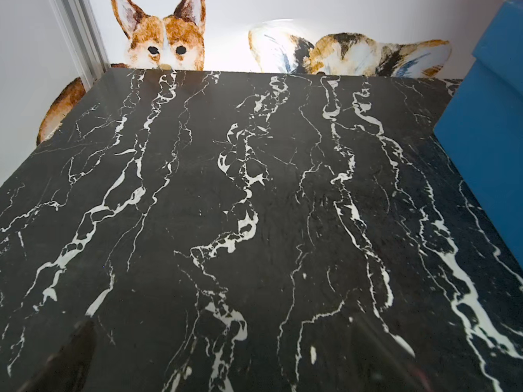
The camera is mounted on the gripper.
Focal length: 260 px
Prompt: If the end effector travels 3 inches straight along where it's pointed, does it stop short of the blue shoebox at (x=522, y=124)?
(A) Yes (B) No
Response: (A) Yes

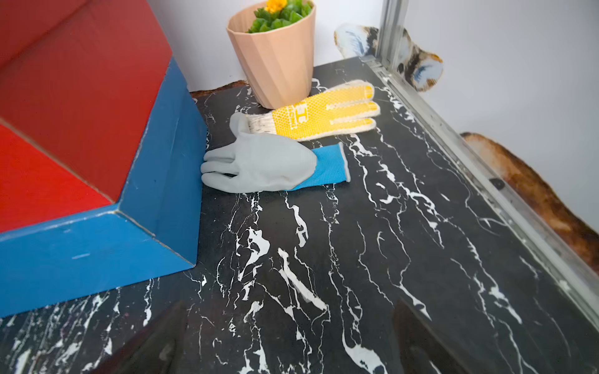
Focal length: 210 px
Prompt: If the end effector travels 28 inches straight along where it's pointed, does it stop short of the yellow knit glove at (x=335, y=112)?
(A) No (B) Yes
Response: (A) No

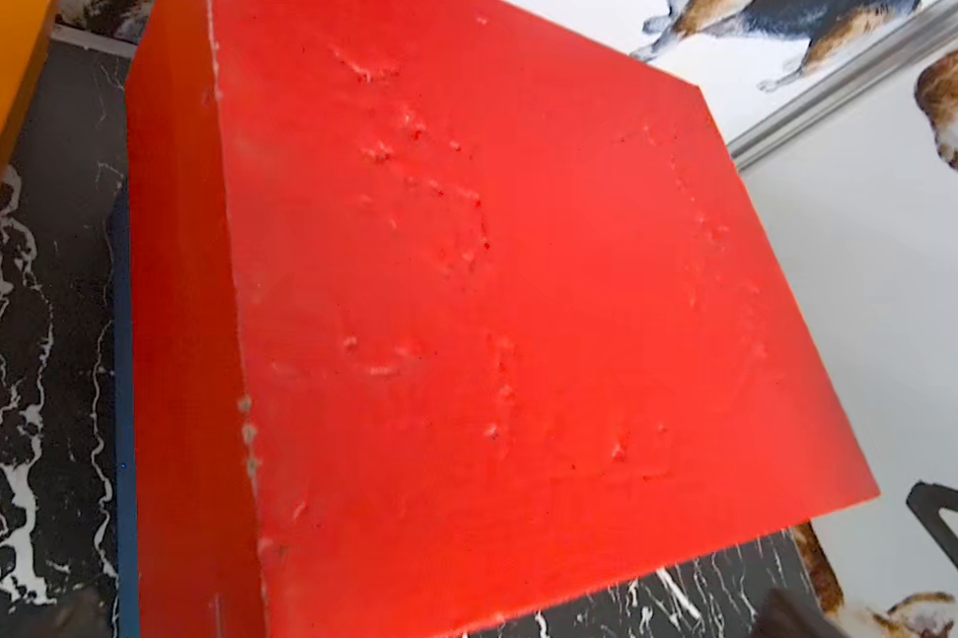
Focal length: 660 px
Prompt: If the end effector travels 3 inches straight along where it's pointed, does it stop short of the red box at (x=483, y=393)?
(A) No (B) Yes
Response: (B) Yes

